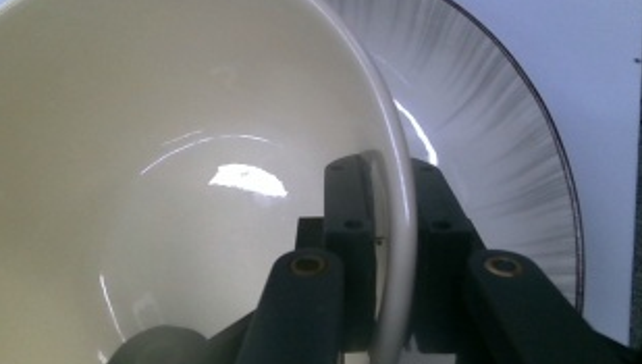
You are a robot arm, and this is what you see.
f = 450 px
What's the depth of the bowl at (x=136, y=188) in this frame (m)?
=> 0.163
Find which of point (x=530, y=348) and point (x=595, y=283) lies farther from the camera.
=> point (x=595, y=283)
how far is point (x=429, y=217) from the bowl at (x=136, y=188) in real life
Report lengths in m.
=> 0.121
depth from camera for point (x=437, y=80)
Report lengths in m.
=> 0.135
